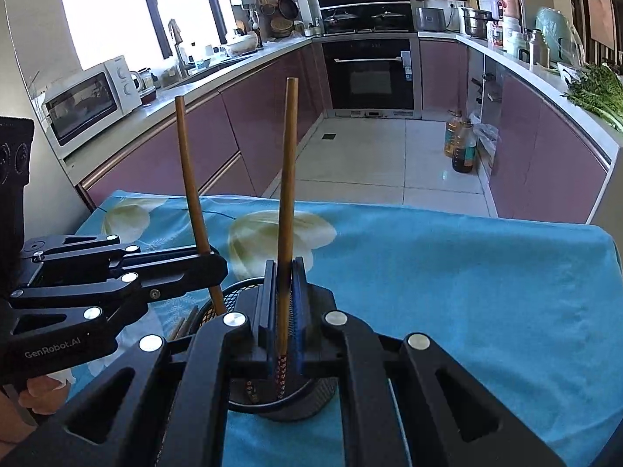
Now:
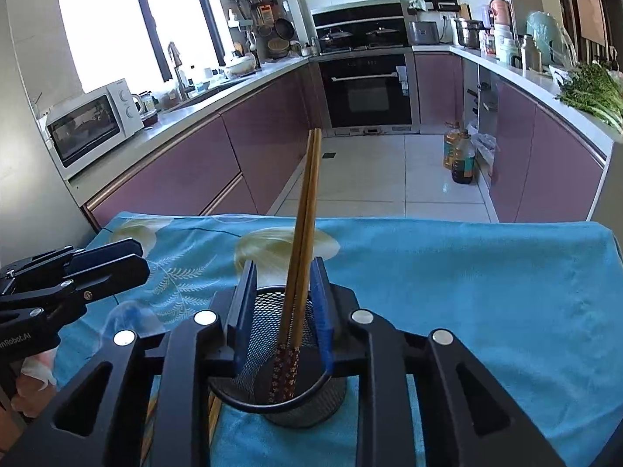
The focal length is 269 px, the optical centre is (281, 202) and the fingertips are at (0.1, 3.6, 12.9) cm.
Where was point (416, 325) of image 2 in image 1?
[410, 319]
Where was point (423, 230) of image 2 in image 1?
[421, 220]
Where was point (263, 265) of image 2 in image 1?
[258, 248]
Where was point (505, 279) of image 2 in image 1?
[502, 278]
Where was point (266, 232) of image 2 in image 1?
[260, 215]
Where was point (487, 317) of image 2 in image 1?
[480, 316]
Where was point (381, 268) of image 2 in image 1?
[378, 256]
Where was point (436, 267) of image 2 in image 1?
[434, 259]
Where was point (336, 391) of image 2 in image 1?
[326, 387]
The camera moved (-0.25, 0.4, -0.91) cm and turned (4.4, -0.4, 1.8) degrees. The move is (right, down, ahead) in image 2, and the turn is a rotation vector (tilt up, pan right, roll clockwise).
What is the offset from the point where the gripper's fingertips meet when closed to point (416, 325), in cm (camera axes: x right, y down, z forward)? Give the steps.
Match in image 1: (410, 319)
Lens distortion: too large to triangulate
Depth by eye: about 20.3 cm
Right of the camera: about 12.3 cm
Down from the camera: about 11.2 cm
Offset = (right, down, depth) - fingertips = (12.3, 11.2, 20.3) - (0.1, 3.6, 12.9) = (12.2, 7.6, 7.4) cm
Between the fingers? no
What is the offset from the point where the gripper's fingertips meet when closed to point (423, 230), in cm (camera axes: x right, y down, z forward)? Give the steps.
Match in image 1: (421, 220)
Lens distortion: too large to triangulate
Depth by eye: about 28.0 cm
Right of the camera: about 16.5 cm
Down from the camera: about 3.3 cm
Offset = (right, down, depth) - fingertips = (16.5, 3.3, 28.0) - (0.1, 3.6, 12.9) = (16.4, -0.3, 15.1) cm
Between the fingers? no
